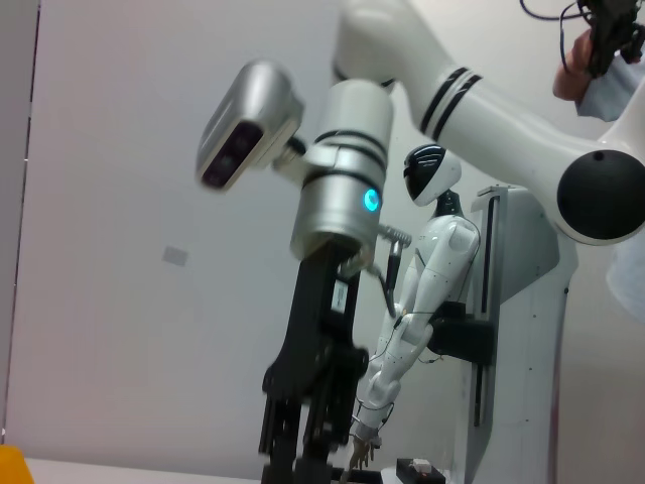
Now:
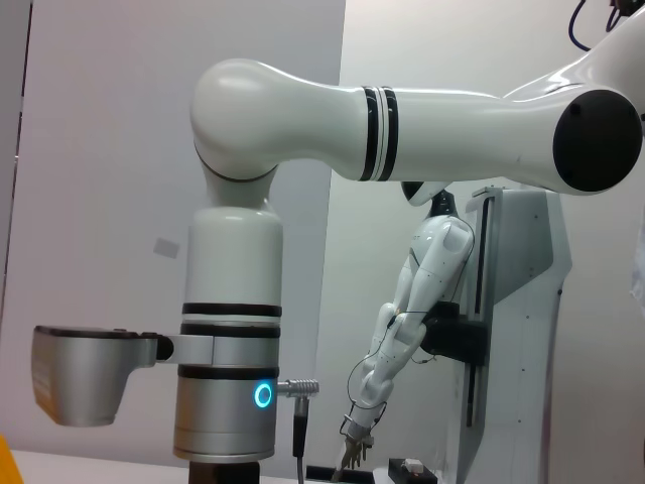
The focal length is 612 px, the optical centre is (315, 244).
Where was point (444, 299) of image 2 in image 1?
[451, 299]
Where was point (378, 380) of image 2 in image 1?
[385, 381]
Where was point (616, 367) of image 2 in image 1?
[623, 364]
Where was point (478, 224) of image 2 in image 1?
[483, 223]
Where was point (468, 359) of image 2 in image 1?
[475, 359]
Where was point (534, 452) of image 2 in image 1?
[542, 451]
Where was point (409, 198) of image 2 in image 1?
[414, 198]
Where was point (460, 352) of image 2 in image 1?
[466, 352]
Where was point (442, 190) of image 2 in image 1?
[447, 189]
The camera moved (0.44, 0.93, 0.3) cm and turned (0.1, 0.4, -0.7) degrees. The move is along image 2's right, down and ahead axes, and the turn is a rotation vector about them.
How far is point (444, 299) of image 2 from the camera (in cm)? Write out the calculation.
In image 1: (451, 299)
Lens distortion: small
With the camera's turn undone = (451, 299) rotated by (-0.1, -0.4, 0.7) degrees = (446, 302)
Disparity in y = 302 - 299 = 3 px, too small to triangulate
Depth ≈ 202.6 cm
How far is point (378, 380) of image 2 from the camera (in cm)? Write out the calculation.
In image 1: (385, 381)
Lens distortion: small
With the camera's turn undone = (385, 381) rotated by (-0.1, -0.4, 0.7) degrees = (379, 383)
Disparity in y = 383 - 380 = 3 px, too small to triangulate
Depth ≈ 189.8 cm
